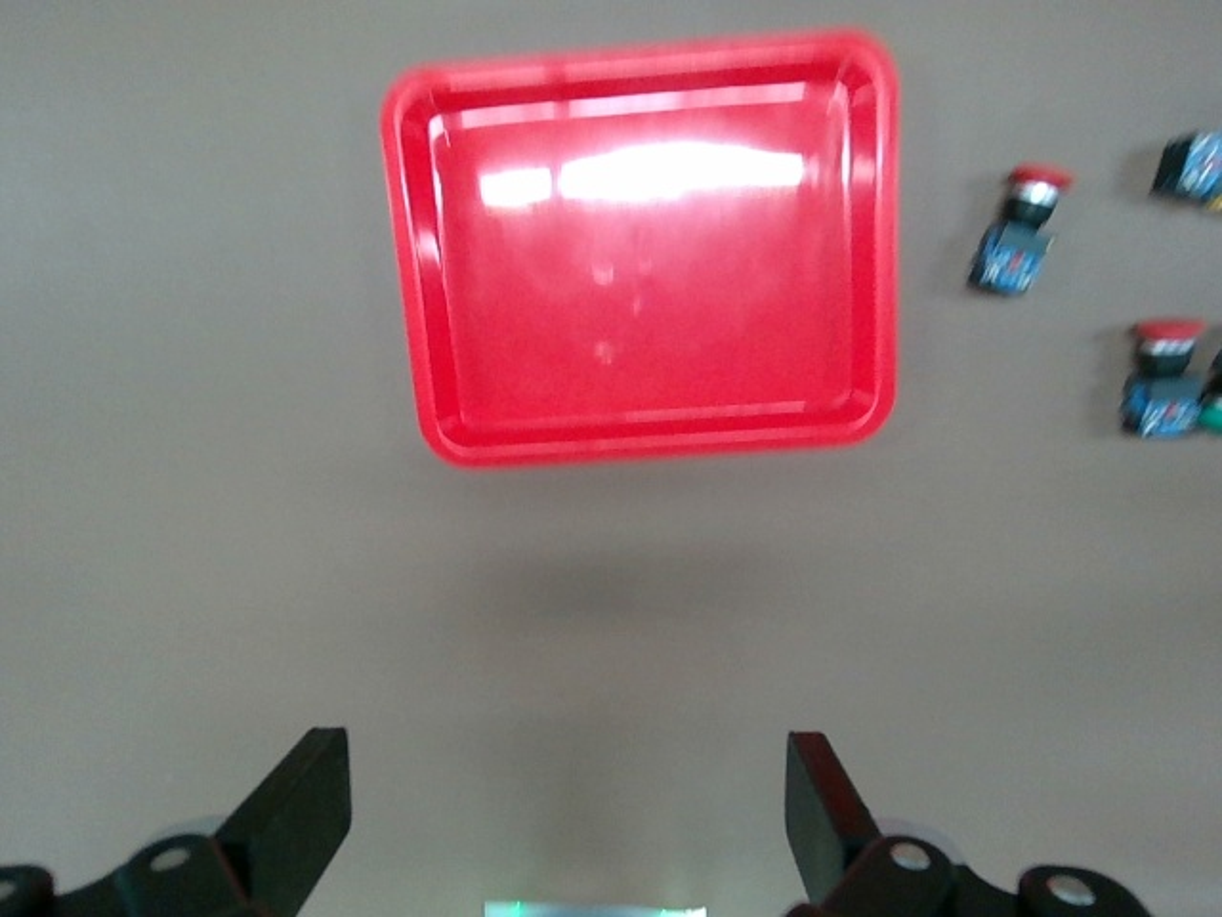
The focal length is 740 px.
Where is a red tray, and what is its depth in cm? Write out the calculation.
Position in the image: (646, 234)
Endpoints: (400, 265), (894, 234)
Span in pixels = sqrt((894 - 400)**2 + (265 - 234)**2) = 495 px
Physical span ~ 32.8 cm
Depth = focal length * physical span / span in pixels = 740 * 32.8 / 495 = 49.0 cm
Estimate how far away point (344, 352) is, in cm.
53.6
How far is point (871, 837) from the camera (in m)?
0.114
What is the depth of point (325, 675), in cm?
59.7
